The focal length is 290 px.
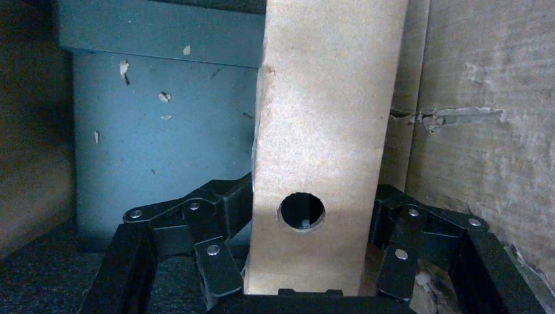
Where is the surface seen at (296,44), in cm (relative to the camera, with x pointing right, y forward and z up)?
(0.7, 11.1, 4.5)

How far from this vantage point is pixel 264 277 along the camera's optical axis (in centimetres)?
12.6

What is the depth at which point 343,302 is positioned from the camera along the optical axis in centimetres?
7.1

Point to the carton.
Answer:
(485, 131)

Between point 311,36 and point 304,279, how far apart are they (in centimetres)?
10.2

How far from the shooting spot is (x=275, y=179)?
120 mm

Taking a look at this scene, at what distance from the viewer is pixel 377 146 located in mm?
117

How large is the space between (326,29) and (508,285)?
0.102 metres

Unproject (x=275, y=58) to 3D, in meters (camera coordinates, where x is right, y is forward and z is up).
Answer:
(-0.002, 0.112, 0.040)

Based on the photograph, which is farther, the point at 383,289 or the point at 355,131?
the point at 355,131

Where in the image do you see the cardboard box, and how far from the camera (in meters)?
(321, 144), 0.117 meters

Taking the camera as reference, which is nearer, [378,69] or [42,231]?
[378,69]

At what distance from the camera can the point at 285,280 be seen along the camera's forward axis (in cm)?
12.6

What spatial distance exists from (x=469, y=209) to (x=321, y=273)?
2.72 inches

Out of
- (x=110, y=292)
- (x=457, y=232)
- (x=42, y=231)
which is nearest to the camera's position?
(x=110, y=292)

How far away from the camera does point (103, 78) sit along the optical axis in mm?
250

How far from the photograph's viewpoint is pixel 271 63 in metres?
0.113

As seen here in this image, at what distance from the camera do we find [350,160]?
0.118m
